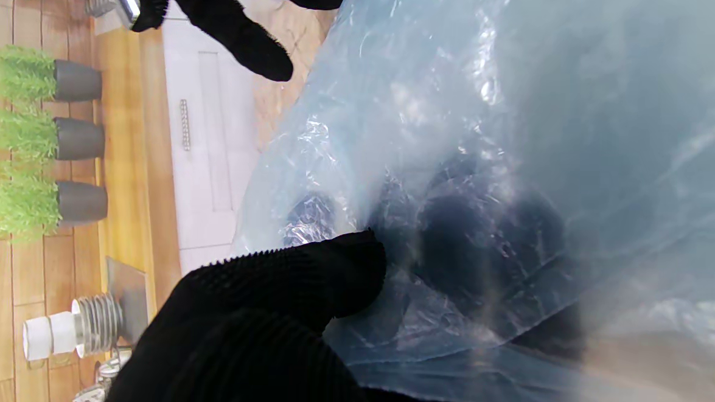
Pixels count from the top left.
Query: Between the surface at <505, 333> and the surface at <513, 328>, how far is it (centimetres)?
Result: approx 0.3 centimetres
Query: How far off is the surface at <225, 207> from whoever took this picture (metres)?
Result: The surface at <225, 207> sits about 0.477 metres away.
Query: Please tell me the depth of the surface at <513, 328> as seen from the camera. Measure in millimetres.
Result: 107 millimetres or so.
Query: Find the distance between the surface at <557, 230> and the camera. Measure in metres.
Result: Looks like 0.104 metres.
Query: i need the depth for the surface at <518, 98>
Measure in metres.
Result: Around 0.113 metres.
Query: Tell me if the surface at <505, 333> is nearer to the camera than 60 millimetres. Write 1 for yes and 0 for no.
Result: 0
